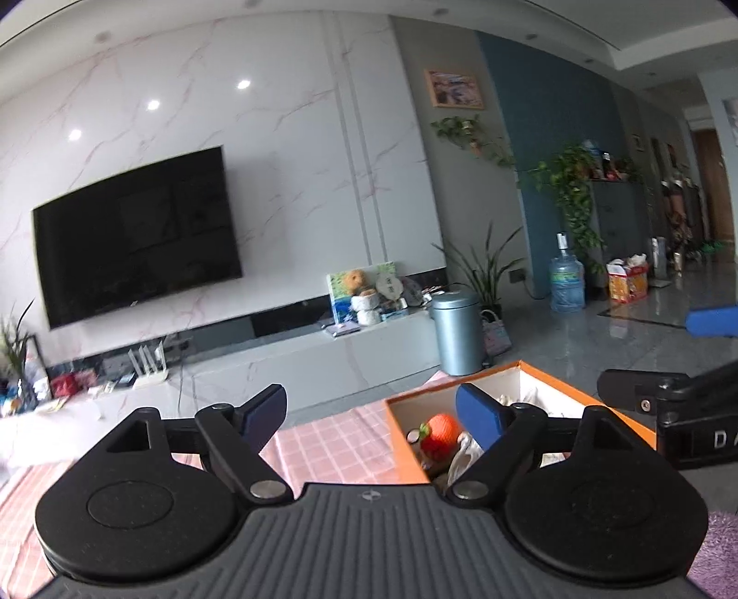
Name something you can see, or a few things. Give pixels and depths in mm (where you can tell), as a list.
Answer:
- box [401,431]
- fruit [441,429]: 352 mm

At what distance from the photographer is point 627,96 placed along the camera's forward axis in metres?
2.810

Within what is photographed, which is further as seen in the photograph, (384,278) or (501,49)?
(501,49)

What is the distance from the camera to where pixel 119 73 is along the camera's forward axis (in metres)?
1.277

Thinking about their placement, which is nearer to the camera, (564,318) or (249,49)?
(249,49)

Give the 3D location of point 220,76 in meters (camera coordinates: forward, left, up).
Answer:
(1.521, 0.866, 1.333)

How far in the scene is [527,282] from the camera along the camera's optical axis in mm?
2382

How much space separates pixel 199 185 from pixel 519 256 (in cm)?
212.1

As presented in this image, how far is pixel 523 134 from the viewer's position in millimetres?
2248

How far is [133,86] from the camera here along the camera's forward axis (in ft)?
4.390

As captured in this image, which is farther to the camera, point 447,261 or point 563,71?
point 563,71

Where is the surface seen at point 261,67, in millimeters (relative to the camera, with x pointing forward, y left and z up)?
(1592, 641, 1416)

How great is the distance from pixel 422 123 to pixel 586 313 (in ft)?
5.710

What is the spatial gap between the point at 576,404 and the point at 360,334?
1.384 metres

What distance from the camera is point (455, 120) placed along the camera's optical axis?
2048 mm

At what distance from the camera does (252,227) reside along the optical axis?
5.597 ft

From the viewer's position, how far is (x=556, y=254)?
2422 millimetres

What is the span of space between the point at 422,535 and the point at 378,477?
1.430 ft
